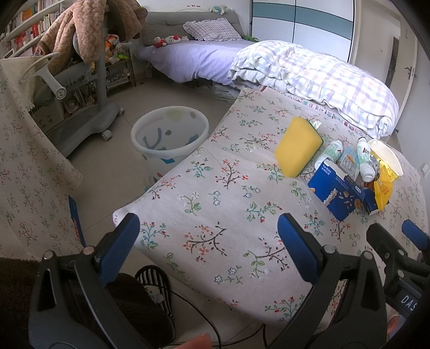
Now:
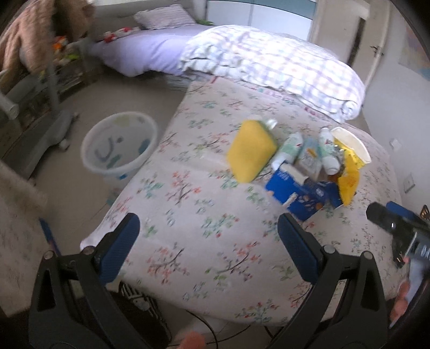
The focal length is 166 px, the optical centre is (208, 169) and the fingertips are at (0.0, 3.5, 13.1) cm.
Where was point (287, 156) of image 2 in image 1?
[329, 157]
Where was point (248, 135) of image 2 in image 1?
[297, 129]
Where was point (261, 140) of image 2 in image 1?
[309, 134]
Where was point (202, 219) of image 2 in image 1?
[247, 204]
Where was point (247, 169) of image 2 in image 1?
[293, 164]
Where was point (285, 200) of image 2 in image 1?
[325, 197]
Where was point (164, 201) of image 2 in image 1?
[212, 182]
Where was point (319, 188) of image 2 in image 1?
[357, 187]
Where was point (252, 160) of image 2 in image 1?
[299, 154]
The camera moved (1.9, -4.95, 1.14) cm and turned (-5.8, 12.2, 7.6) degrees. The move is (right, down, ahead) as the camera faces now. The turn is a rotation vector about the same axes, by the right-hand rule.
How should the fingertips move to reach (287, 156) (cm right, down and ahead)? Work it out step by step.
Match in image 1: (329, 157)
Lens distortion: too large to triangulate
Estimated depth: about 26.9 cm
Right of the camera: about 13.9 cm
Down from the camera: about -2.2 cm
From the fingertips = (right, down, depth) - fingertips = (13.9, -2.2, 26.9) - (0.0, 3.5, 13.1) = (13.9, -5.7, 13.8) cm
Between the fingers? no
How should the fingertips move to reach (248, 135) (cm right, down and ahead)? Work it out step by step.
Match in image 1: (297, 129)
Lens distortion: too large to triangulate
Estimated depth: about 22.0 cm
Right of the camera: about 5.6 cm
Down from the camera: about -4.7 cm
From the fingertips = (right, down, depth) - fingertips = (5.6, -4.7, 22.0) - (0.0, 3.5, 13.1) = (5.6, -8.2, 8.9) cm
Between the fingers? no
